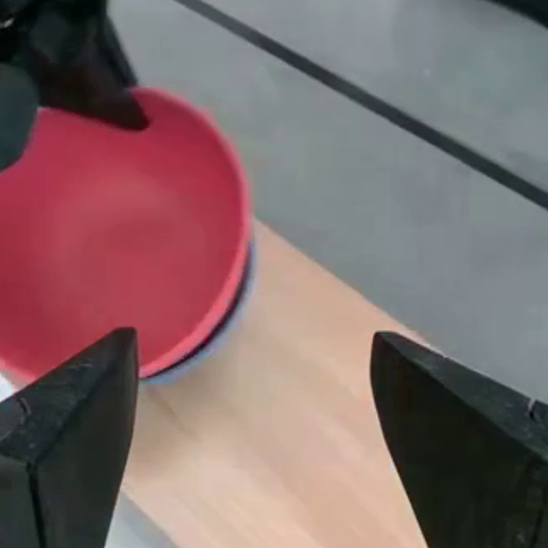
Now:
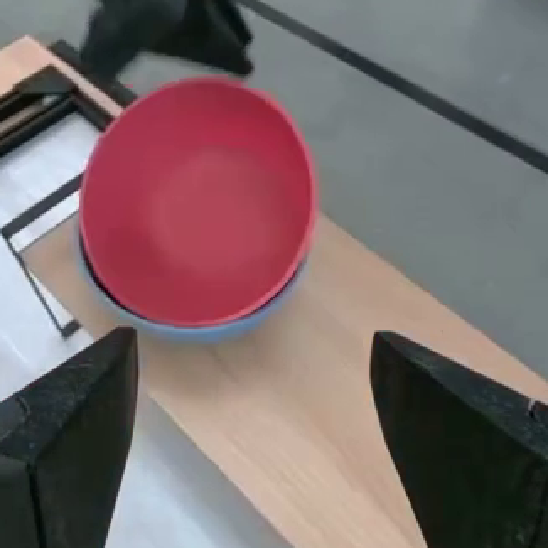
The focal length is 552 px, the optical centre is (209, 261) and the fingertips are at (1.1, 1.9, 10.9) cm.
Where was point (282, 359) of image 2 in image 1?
[234, 402]
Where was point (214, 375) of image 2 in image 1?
[163, 429]
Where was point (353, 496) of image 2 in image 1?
out of view
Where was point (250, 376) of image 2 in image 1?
[201, 426]
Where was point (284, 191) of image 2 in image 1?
[212, 209]
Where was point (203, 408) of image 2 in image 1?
[152, 470]
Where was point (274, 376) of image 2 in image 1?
[226, 422]
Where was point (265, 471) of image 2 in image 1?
[222, 535]
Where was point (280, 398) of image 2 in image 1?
[235, 447]
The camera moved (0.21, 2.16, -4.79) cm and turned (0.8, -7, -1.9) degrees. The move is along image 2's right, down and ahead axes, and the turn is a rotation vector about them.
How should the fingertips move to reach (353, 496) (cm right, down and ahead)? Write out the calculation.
In image 1: out of view, so can't triangulate
Estimated depth ~ 32.5 cm
Right of the camera = (x - centre x) * depth / focal length = (353 - 209) * 32.5 / 552 = 8.5 cm
Down from the camera = (y - centre y) * depth / focal length = (496 - 261) * 32.5 / 552 = 13.8 cm
From the fingertips = (right, down, depth) - fingertips = (8.5, 13.8, 32.5) - (1.1, 1.9, 10.9) = (7.4, 11.9, 21.6) cm
Would the fingertips close on that exact spot? no
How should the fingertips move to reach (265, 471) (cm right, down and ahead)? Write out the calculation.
In image 1: (222, 535)
Lens distortion: small
With the camera's turn undone = (222, 535) rotated by (-0.8, 7, 1.9) degrees = (281, 549)
Parallax in y = 549 - 471 = 78 px
Pixels from centre = 549 - 261 = 288 px
Depth = (focal length * move down - pixels from centre * move ahead) / parallax = (552 * 2.16 - 288 * (-4.79)) / 78 = (1192.32 - (-1379.52)) / 78 = 2571.84 / 78 = 33.0 cm
Right of the camera = (x - centre x) * depth / focal length = (265 - 209) * 33.0 / 552 = 3.3 cm
Down from the camera = (y - centre y) * depth / focal length = (471 - 261) * 33.0 / 552 = 12.6 cm
From the fingertips = (right, down, depth) - fingertips = (3.3, 12.6, 33.0) - (1.1, 1.9, 10.9) = (2.2, 10.7, 22.1) cm
Would the fingertips close on that exact spot? no
